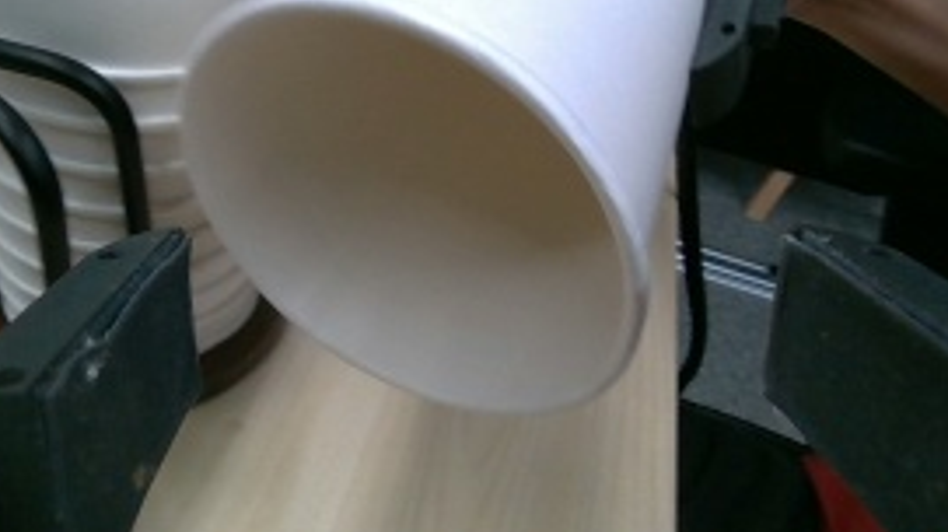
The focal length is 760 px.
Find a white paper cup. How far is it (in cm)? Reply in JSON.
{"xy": [494, 50], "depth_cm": 9.4}
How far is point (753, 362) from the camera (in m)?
1.243
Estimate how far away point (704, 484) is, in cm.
34.4
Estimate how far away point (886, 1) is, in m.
0.280
